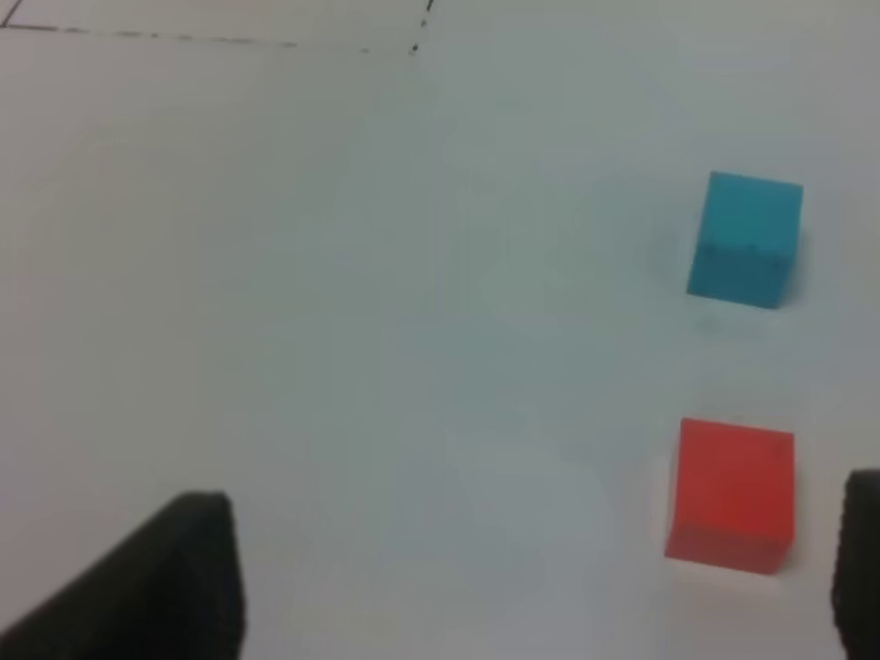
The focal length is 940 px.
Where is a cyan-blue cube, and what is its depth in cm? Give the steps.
Pixel: (746, 238)
Edges: (737, 301), (759, 180)
Size in pixels = sqrt((759 - 737)^2 + (301 - 180)^2) = 123 px
Actual size: about 5.3 cm
Depth = focal length * actual size / size in pixels = 940 * 5.3 / 123 = 40.5 cm
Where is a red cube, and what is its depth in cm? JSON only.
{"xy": [732, 493], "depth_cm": 32.5}
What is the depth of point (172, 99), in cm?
49.8
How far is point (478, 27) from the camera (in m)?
0.529
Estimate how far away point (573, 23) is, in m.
0.530
